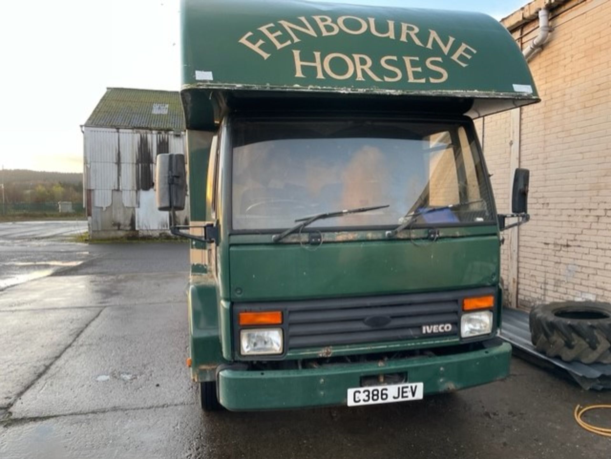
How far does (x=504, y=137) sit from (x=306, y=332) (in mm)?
5037

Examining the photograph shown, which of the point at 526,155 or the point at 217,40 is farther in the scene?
the point at 526,155

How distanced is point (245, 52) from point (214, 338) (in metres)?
1.89

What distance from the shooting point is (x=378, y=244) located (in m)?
2.82

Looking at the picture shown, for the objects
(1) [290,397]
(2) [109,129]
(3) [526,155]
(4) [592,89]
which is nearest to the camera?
(1) [290,397]

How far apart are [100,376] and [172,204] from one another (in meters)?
2.66

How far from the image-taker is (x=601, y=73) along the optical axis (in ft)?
15.8

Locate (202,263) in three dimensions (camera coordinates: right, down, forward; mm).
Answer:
(-982, 328, 4188)

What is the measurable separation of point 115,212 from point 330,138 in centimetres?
1926

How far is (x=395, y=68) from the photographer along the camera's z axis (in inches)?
116

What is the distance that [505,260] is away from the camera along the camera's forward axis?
21.1ft

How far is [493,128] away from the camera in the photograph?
6625 millimetres

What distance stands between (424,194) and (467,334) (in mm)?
1014

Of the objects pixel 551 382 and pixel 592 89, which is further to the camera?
pixel 592 89

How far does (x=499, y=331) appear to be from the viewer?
3279 millimetres

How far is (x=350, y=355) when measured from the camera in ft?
9.64

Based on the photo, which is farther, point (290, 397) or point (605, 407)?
point (605, 407)

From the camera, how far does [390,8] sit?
333 cm

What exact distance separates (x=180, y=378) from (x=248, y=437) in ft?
4.94

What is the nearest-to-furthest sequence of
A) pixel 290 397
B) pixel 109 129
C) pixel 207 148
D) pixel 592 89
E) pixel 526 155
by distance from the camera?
pixel 290 397, pixel 207 148, pixel 592 89, pixel 526 155, pixel 109 129

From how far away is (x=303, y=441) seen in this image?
10.7 ft

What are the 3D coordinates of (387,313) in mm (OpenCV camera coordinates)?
(534, 548, 2863)

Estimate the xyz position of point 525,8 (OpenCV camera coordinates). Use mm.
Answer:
(2885, -2908, 5766)
